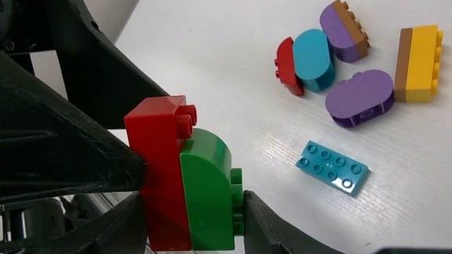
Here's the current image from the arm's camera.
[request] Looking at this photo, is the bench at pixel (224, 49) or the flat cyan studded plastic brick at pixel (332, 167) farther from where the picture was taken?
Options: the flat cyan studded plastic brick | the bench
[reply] the bench
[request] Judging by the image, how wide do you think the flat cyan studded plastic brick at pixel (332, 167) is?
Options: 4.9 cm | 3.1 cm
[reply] 3.1 cm
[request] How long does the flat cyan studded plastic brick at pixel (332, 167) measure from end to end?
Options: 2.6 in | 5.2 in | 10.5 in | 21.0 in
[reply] 2.6 in
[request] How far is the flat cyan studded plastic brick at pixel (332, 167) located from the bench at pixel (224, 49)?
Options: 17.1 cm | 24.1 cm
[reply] 24.1 cm
